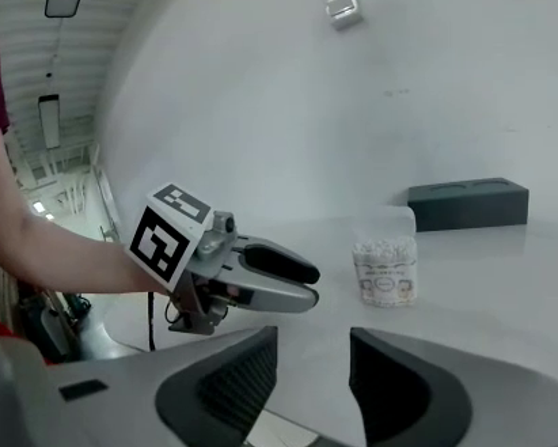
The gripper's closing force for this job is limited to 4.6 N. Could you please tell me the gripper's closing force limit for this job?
4.6 N

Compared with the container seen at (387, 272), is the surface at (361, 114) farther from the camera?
yes

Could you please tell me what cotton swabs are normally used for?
Cleaning or applying small amounts of product

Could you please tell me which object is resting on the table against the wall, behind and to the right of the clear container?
A dark rectangular box

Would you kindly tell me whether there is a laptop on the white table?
No, there isn't.

